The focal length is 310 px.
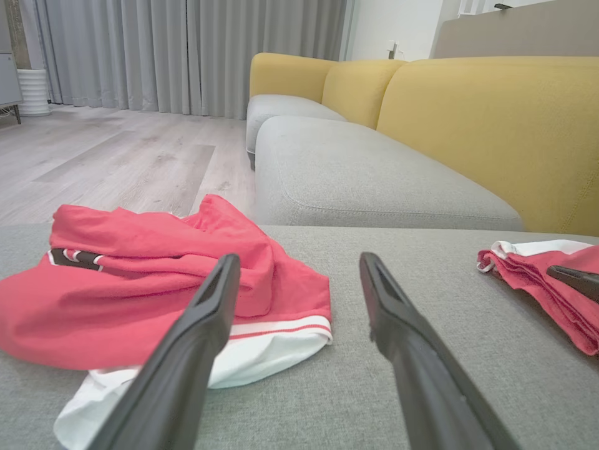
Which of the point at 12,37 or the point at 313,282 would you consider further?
the point at 12,37

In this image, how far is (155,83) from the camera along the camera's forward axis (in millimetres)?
3135

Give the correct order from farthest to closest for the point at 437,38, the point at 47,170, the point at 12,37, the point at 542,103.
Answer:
the point at 12,37
the point at 437,38
the point at 47,170
the point at 542,103

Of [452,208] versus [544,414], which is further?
[452,208]

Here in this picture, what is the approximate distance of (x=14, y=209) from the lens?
3.543 feet

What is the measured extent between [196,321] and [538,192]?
0.835 metres

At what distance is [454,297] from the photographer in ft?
0.878

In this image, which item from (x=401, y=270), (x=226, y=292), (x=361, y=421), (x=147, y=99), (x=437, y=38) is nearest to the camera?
(x=226, y=292)

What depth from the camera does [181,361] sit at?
0.065 m

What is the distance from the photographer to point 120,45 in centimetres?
294.8

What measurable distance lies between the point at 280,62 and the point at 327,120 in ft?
4.883

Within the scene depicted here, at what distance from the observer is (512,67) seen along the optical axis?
81.4 centimetres

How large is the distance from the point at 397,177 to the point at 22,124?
9.060 ft

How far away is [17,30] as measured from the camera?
88.28 inches

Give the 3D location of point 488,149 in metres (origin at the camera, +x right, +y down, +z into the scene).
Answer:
(0.515, -0.205, 0.834)

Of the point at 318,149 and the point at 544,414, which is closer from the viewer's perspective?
the point at 544,414

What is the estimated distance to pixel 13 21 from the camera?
220.7cm

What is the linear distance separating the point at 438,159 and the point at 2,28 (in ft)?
10.699

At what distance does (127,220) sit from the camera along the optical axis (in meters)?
0.238

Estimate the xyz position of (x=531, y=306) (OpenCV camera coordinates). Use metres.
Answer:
(0.208, 0.073, 0.267)

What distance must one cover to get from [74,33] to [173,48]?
903mm

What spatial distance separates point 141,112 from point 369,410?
3.517 meters

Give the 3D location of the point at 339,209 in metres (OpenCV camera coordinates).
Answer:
(0.075, -0.028, 0.567)
